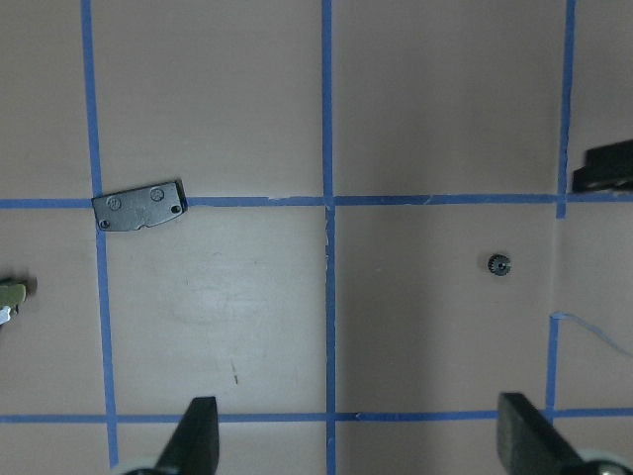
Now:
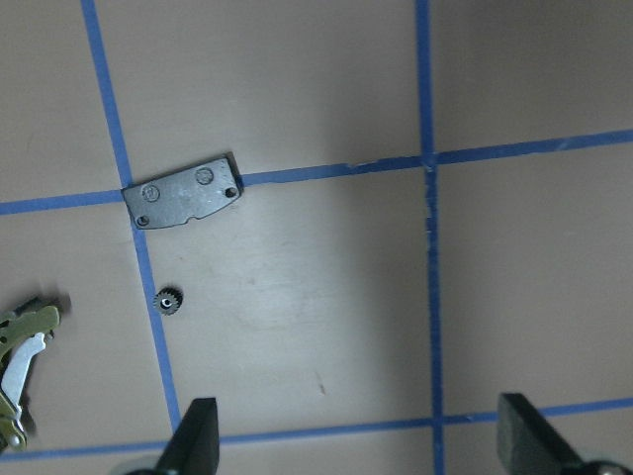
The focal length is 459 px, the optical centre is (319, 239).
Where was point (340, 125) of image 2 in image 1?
[265, 167]
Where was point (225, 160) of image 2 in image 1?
[174, 184]
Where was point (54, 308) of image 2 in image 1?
[23, 286]
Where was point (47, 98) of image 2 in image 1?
[46, 124]
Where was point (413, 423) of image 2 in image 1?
[307, 415]
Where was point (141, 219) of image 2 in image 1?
[104, 222]
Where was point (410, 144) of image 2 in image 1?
[316, 188]
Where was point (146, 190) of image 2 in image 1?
[111, 200]
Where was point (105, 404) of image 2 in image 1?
[52, 376]
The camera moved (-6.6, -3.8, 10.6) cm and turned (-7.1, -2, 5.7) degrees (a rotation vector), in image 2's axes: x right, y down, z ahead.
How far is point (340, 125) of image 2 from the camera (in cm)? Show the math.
In image 1: (265, 167)
Lens distortion: small
Corrected for the turn = (265, 167) rotated by (7.1, 2, -5.7) degrees = (270, 113)
Shift in x = 270 − 340 = -70 px
Pixels from centre = 270 − 319 = -49 px
Depth = (focal length × move right − pixels from centre × move ahead) ÷ shift = (459 × (-6.6) − (-49) × 10.6) ÷ (-70) = (-3029.4 − (-519.4)) ÷ (-70) = -2510 ÷ (-70) = 35.9 cm
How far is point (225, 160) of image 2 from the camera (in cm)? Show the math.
In image 1: (174, 184)
Lens distortion: small
Corrected for the turn = (174, 184) rotated by (7.1, 2, -5.7) degrees = (181, 140)
Shift in x = 181 − 225 = -44 px
Pixels from centre = 181 − 319 = -138 px
Depth = (focal length × move right − pixels from centre × move ahead) ÷ shift = (459 × (-6.6) − (-138) × 10.6) ÷ (-44) = (-3029.4 − (-1462.8)) ÷ (-44) = -1566.6 ÷ (-44) = 35.6 cm
